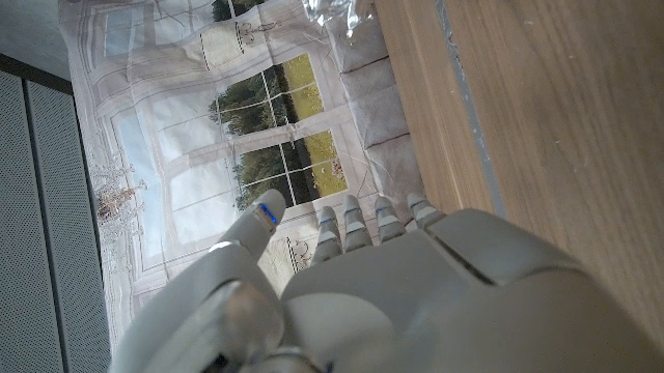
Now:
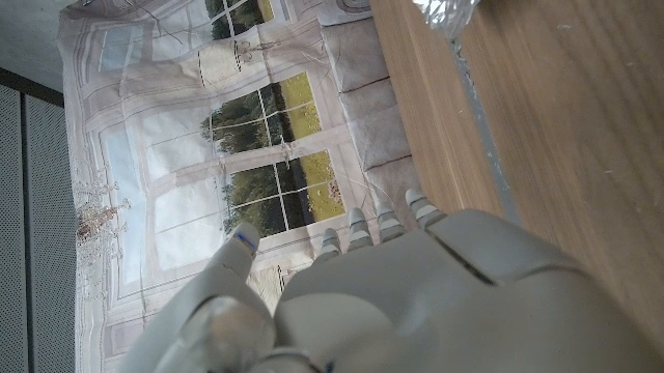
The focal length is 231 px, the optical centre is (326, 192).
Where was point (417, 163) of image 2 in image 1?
[415, 141]
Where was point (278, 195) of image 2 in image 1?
[285, 173]
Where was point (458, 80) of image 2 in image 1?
[449, 63]
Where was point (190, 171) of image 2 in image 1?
[202, 153]
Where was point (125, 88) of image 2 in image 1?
[132, 73]
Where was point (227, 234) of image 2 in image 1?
[240, 210]
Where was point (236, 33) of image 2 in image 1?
[236, 14]
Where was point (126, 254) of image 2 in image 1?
[146, 231]
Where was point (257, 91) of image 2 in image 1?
[261, 73]
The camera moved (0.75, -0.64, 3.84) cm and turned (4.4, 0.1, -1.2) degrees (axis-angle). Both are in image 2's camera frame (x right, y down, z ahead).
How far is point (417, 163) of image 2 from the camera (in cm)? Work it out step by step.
Same point in image 1: (415, 141)
Lens distortion: small
With the camera's turn undone = (415, 141) rotated by (-4.4, -0.1, 1.2) degrees = (414, 161)
Shift in x = 414 - 417 = -3 px, too small to triangulate
Depth ≈ 46.8 cm
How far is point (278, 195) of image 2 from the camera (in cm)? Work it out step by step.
Same point in image 1: (285, 173)
Lens distortion: small
With the camera's turn undone = (285, 173) rotated by (-4.4, -0.1, 1.2) degrees = (285, 190)
Shift in x = 285 - 278 = 7 px, too small to triangulate
Depth ≈ 49.2 cm
